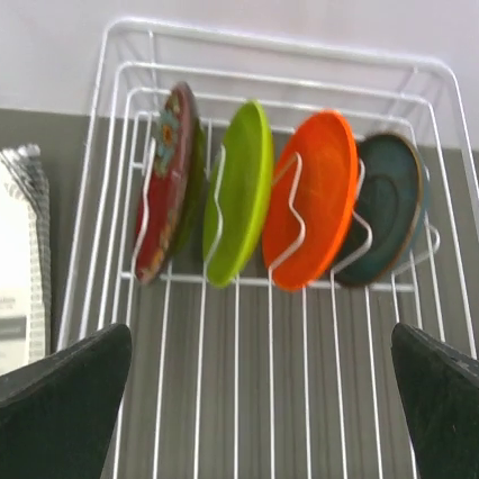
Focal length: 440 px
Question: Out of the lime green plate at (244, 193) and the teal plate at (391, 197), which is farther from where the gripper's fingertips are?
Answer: teal plate

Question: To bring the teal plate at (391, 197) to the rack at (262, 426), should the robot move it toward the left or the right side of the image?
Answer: left

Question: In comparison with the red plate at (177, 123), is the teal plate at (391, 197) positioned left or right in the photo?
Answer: right

